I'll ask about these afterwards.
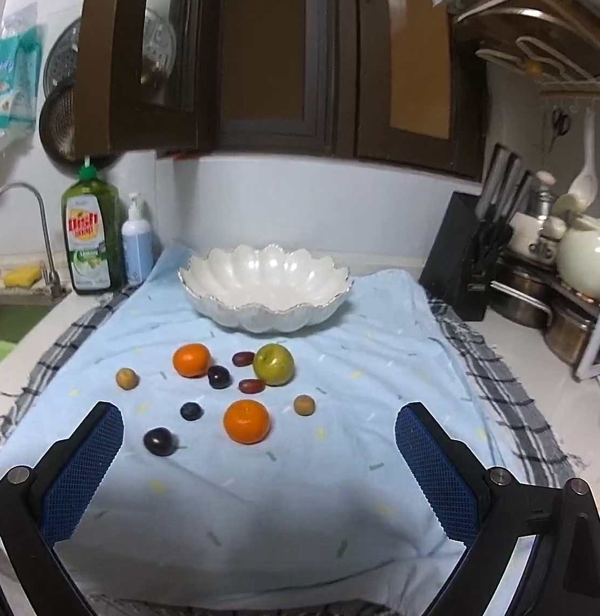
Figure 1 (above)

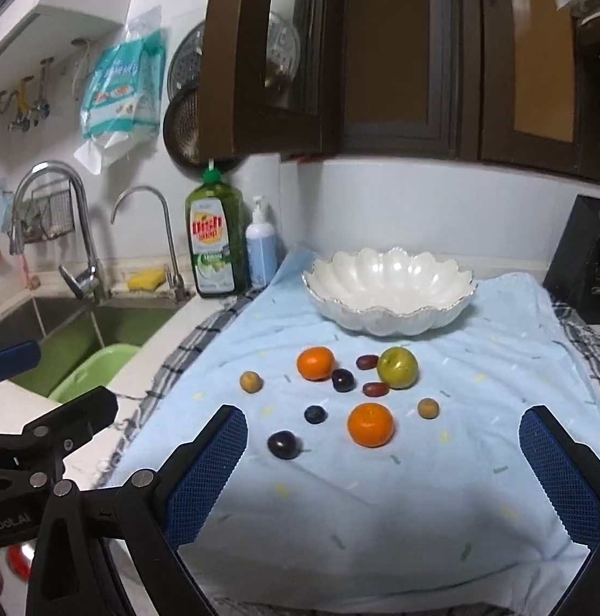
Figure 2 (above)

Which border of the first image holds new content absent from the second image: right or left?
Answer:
right
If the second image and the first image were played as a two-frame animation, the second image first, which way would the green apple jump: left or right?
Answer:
left
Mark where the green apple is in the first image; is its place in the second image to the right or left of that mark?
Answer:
right
